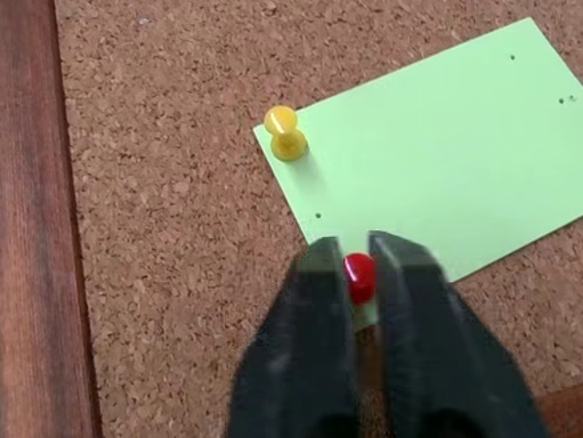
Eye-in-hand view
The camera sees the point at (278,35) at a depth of 13.1 centimetres.
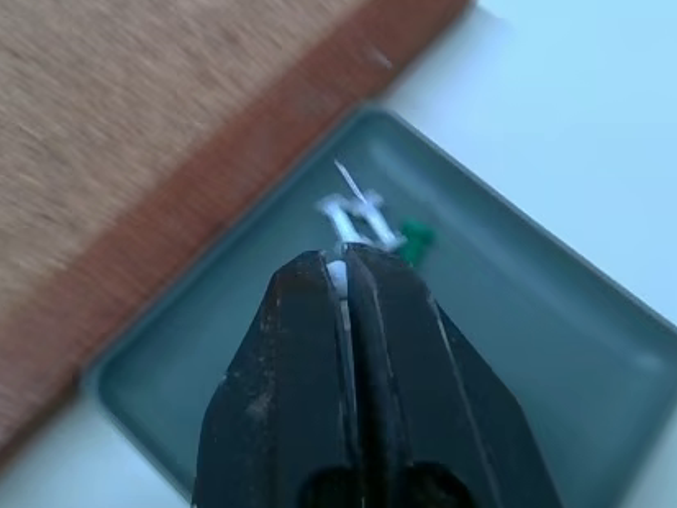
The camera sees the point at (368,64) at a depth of 15.2 centimetres.
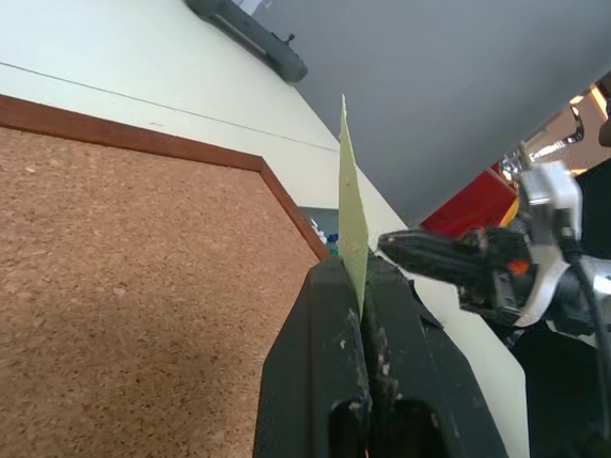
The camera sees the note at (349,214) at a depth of 8.8 centimetres.
